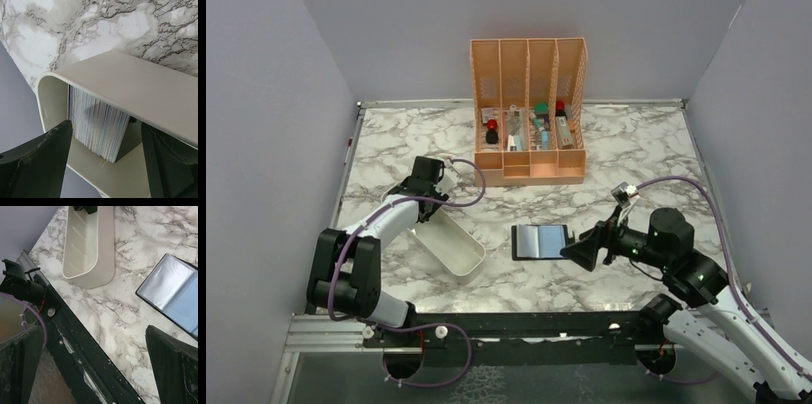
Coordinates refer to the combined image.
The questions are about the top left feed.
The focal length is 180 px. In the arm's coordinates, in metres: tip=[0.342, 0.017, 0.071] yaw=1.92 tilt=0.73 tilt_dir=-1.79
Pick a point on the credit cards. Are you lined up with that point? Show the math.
Credit cards: pixel (98, 124)
Going straight down, the gripper lands at: (107, 123)
Gap right in the image ~ -0.007 m
Gap up in the image ~ -0.003 m
Image right, in the arm's axes = (cos(yaw), sin(yaw)) = (cos(1.92), sin(1.92)) = (-0.342, 0.940)
Image up, in the arm's axes = (-sin(yaw), cos(yaw)) = (-0.940, -0.342)
Move = gap right * image right + gap up * image up = -0.007 * (-0.342, 0.940) + (-0.003) * (-0.940, -0.342) = (0.005, -0.006) m
Goal = tip + move = (0.342, 0.017) + (0.005, -0.006) = (0.347, 0.011) m
Length of the move = sqrt(0.005**2 + (-0.006)**2) = 0.008 m
Lined up (within 0.02 m)? 0.008 < 0.02, so yes
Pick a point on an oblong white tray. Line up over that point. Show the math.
Oblong white tray: pixel (170, 95)
Going straight down, the gripper lands at: (107, 123)
Gap right in the image ~ 0.046 m
Gap up in the image ~ 0.036 m
Image right, in the arm's axes = (cos(yaw), sin(yaw)) = (cos(1.92), sin(1.92)) = (-0.342, 0.940)
Image up, in the arm's axes = (-sin(yaw), cos(yaw)) = (-0.940, -0.342)
Move = gap right * image right + gap up * image up = 0.046 * (-0.342, 0.940) + 0.036 * (-0.940, -0.342) = (-0.050, 0.031) m
Goal = tip + move = (0.342, 0.017) + (-0.050, 0.031) = (0.292, 0.048) m
Length of the move = sqrt((-0.050)**2 + 0.031**2) = 0.059 m
Lined up before moving (within 0.02 m)? 0.059 >= 0.02, so no
